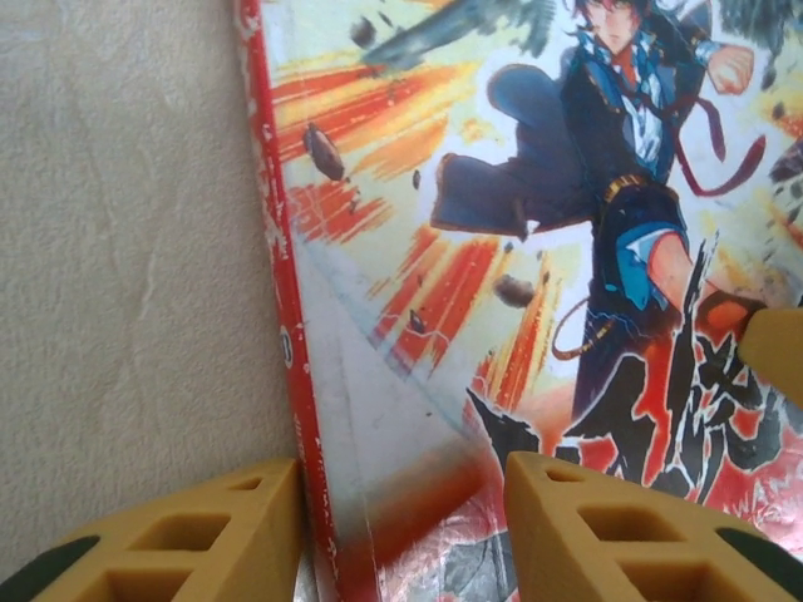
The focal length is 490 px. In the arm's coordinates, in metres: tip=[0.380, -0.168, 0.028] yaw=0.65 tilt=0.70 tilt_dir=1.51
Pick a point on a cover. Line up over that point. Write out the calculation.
Cover: at (402, 526)
Going straight down, the gripper lands at: (400, 476)
Gap right in the picture ≈ -0.002 m
Gap up in the picture ≈ -0.007 m
Picture right, in the arm's axes = (cos(yaw), sin(yaw)) = (cos(0.65), sin(0.65)) = (0.796, 0.605)
Picture up, in the arm's axes = (-sin(yaw), cos(yaw)) = (-0.605, 0.796)
Move = gap right · picture right + gap up · picture up = -0.002 · (0.796, 0.605) + (-0.007) · (-0.605, 0.796) = (0.003, -0.007) m
Goal = tip + move = (0.380, -0.168) + (0.003, -0.007) = (0.383, -0.175) m
Length of the move = √(0.003² + (-0.007)²) = 0.008 m
Lined up to begin with (within 0.02 m)? 0.008 < 0.02, so yes
